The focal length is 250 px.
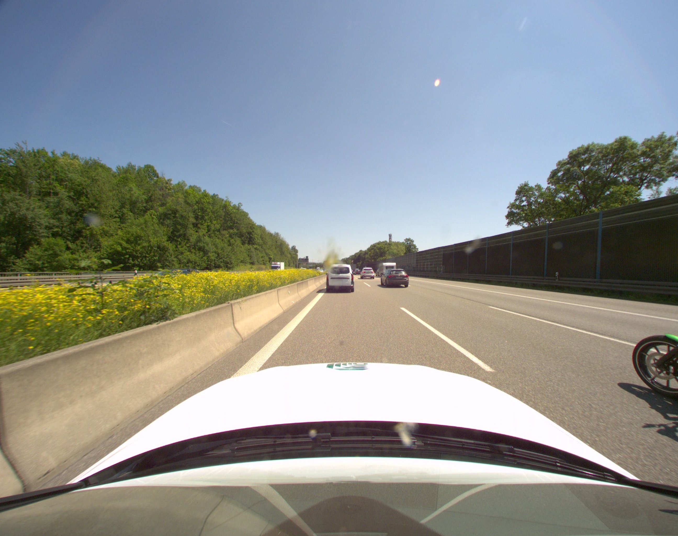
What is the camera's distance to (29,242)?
32.3 metres

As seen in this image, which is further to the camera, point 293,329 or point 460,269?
point 460,269

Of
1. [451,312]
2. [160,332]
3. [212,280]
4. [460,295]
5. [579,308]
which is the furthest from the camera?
[460,295]

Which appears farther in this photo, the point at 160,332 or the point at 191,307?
the point at 191,307

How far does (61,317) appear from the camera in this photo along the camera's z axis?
266cm

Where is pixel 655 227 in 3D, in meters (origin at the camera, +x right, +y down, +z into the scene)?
(15.57, -1.95, 12.69)

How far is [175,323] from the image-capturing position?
11.5 ft

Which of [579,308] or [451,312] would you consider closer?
[451,312]

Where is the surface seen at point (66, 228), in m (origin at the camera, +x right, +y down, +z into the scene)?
(-43.61, -5.95, 39.87)

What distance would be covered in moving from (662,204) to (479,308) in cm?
1201

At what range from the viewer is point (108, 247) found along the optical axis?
118ft

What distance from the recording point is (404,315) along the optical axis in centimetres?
816

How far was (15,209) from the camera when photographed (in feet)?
97.2

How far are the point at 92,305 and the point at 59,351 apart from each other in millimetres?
894

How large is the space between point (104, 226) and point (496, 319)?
54664 millimetres

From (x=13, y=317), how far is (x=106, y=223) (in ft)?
173

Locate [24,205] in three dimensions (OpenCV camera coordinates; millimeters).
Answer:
(-39188, -7424, 31188)

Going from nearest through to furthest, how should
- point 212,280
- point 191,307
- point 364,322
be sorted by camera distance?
point 191,307
point 212,280
point 364,322

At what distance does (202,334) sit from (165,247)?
40511 millimetres

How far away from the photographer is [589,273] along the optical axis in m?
16.1

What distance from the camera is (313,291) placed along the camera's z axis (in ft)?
55.1

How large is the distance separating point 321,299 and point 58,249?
3936 cm

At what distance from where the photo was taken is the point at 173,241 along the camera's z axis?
5478 cm
